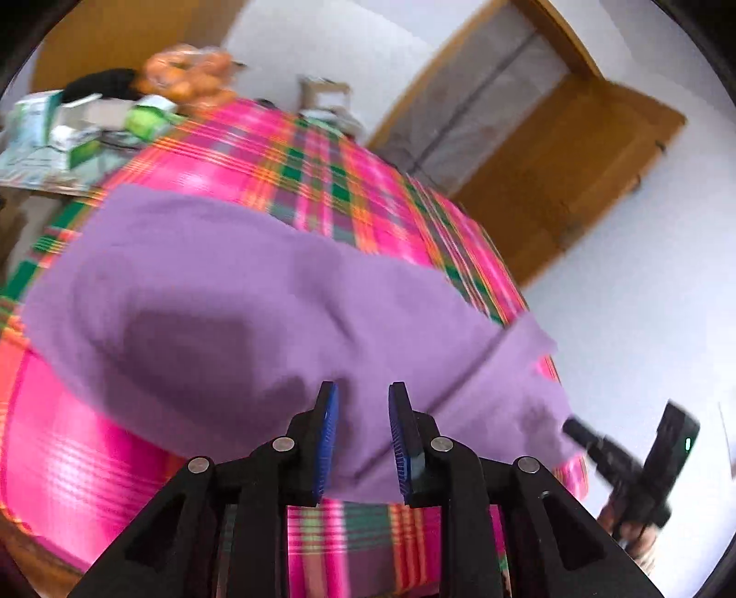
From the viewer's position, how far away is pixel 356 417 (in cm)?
17.2

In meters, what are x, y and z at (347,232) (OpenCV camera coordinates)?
(-0.023, -0.098, 0.320)

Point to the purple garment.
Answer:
(221, 295)

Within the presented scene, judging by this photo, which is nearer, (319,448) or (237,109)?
(319,448)

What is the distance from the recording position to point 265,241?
7.76 inches

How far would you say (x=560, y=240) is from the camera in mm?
1054

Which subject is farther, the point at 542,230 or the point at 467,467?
the point at 542,230

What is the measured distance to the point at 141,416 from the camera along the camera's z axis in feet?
0.340

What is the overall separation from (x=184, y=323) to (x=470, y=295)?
381 millimetres

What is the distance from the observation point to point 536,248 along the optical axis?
46.23 inches

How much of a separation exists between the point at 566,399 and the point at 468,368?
30.2 cm

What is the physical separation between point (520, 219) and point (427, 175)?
784mm

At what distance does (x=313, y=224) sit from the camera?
0.294m

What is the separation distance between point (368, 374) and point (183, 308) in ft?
0.418

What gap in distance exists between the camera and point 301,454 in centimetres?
7.4

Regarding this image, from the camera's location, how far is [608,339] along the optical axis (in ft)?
3.152

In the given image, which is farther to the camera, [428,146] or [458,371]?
[428,146]

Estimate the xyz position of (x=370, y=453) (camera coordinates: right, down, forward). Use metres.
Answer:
(0.002, 0.086, 0.164)
